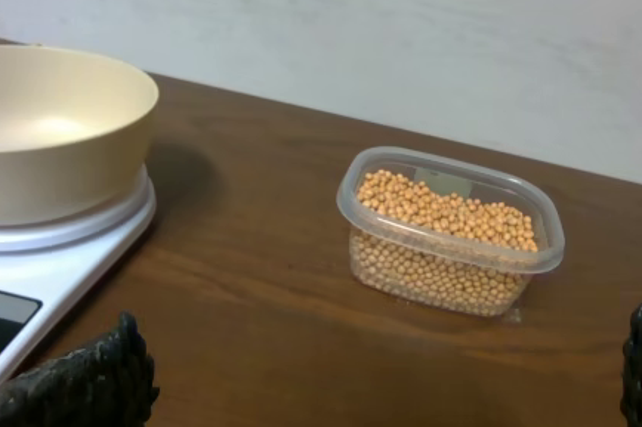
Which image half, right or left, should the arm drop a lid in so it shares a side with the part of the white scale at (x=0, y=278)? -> left
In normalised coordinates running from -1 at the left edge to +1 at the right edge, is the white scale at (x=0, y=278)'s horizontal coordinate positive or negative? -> negative
